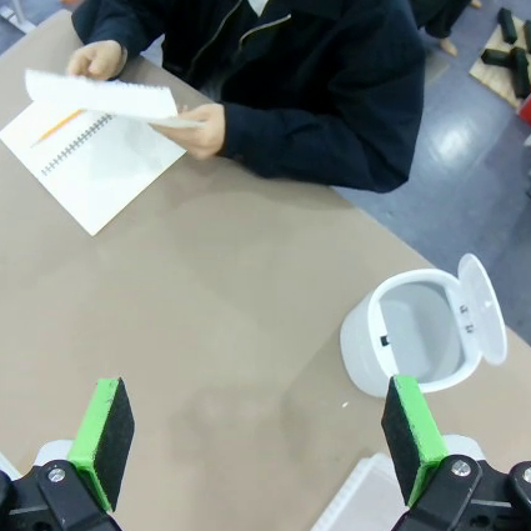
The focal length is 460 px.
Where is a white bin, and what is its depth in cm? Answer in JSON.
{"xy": [429, 325], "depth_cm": 59.3}
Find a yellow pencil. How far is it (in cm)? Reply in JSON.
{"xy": [38, 141], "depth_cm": 62.0}
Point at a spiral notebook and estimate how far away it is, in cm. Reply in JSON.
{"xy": [101, 158], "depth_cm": 62.7}
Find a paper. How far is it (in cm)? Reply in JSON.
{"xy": [151, 104], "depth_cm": 50.5}
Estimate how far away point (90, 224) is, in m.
0.597
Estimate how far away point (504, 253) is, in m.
1.727
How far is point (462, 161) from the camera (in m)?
1.830
